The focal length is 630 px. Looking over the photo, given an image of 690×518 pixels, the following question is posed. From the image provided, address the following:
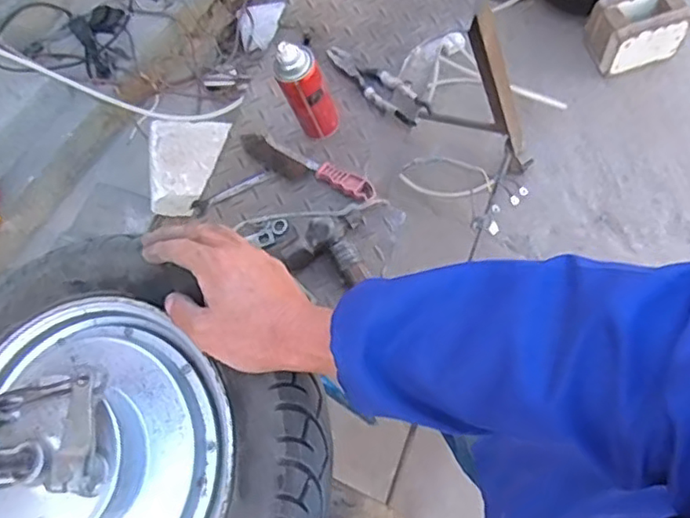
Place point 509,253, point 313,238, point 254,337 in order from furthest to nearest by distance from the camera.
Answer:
point 509,253 → point 313,238 → point 254,337

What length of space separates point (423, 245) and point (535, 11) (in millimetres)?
813

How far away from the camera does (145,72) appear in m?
1.79

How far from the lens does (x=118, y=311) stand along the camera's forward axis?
55.9 centimetres

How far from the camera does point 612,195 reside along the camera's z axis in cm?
169.8

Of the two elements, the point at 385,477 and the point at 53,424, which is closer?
the point at 53,424

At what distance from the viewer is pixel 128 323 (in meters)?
0.57

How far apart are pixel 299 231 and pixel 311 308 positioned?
465 mm

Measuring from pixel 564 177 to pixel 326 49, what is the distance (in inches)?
36.69

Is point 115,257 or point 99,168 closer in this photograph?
point 115,257

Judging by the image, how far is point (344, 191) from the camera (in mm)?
911

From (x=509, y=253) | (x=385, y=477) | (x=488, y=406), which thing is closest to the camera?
(x=488, y=406)

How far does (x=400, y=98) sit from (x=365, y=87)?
5.9cm

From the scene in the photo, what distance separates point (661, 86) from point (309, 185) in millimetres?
1380

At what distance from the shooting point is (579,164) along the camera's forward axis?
5.751 feet

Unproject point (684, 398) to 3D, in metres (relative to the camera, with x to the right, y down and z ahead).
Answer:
(0.159, 0.065, 0.294)

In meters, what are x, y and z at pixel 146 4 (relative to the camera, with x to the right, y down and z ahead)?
(-0.575, -0.736, 1.822)

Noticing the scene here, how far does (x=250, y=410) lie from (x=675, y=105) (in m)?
1.79

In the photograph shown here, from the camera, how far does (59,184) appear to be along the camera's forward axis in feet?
5.70

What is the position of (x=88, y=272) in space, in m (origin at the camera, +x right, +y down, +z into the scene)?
(-0.227, 0.012, 0.558)

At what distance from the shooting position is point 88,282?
558 mm

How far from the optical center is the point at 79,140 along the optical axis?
69.36 inches
